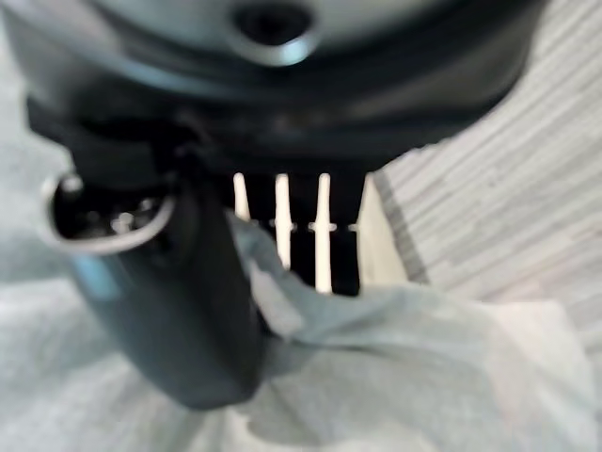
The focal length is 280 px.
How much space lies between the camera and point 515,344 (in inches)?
4.62

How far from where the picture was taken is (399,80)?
0.047 m

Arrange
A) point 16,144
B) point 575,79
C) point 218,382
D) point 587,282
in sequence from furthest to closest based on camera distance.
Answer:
point 575,79
point 587,282
point 16,144
point 218,382

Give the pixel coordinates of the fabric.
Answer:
(394, 367)

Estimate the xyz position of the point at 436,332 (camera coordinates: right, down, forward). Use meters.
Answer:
(0.051, 0.036, 0.106)

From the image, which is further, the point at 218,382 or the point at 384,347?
the point at 384,347

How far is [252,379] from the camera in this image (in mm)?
82

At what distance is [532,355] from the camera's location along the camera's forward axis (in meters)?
0.118

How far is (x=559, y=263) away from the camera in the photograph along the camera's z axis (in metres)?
0.551

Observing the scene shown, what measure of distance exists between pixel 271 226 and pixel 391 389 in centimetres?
7.1

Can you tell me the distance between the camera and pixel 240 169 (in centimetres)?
6.8

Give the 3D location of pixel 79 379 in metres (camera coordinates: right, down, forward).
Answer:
(-0.063, 0.041, 0.081)

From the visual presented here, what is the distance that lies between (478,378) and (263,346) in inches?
3.16

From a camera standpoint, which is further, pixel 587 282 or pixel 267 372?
pixel 587 282

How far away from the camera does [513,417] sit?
10.3cm

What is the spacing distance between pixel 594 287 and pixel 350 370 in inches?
25.02

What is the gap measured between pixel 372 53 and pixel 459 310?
4.12 inches

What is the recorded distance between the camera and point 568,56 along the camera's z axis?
66.7cm
